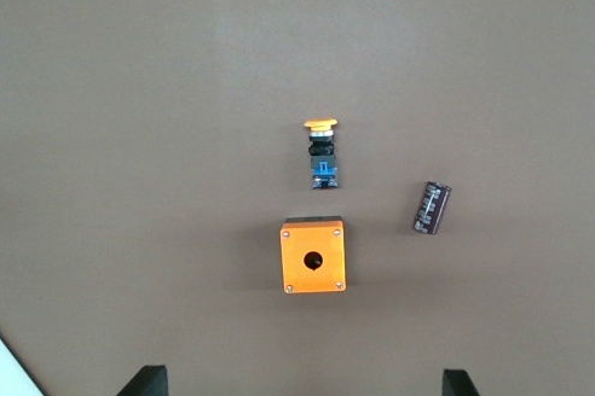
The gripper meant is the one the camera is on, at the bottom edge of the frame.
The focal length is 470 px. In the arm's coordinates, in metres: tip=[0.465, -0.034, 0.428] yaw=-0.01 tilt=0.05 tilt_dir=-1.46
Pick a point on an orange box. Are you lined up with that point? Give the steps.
Orange box: pixel (311, 239)
Going straight down, the gripper lands at: (326, 200)
Offset right in the image ≈ -0.016 m
Offset up in the image ≈ -0.035 m
Image right, in the arm's axes = (cos(yaw), sin(yaw)) = (cos(-0.01), sin(-0.01)) = (1.000, -0.010)
Image up, in the arm's axes = (-sin(yaw), cos(yaw)) = (0.010, 1.000)
Move = offset right · image right + offset up · image up = -0.016 · (1.000, -0.010) + (-0.035) · (0.010, 1.000) = (-0.016, -0.035) m
Goal = tip + move = (0.465, -0.034) + (-0.016, -0.035) = (0.449, -0.069) m
Distance to move = √((-0.016)² + (-0.035)²) = 0.038 m
Lined up (within 0.02 m)? 0.038 ≥ 0.02, so no
